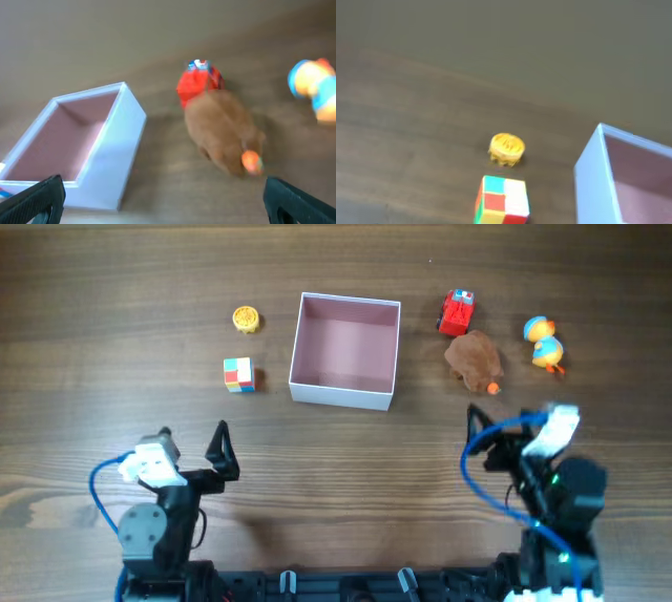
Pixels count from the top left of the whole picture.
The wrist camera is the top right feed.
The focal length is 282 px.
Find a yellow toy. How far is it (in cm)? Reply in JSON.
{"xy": [506, 149], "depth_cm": 41.4}
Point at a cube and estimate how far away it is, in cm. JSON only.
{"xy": [502, 209], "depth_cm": 28.9}
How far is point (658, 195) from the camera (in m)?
0.479
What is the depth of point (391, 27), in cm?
55.8
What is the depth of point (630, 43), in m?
0.572
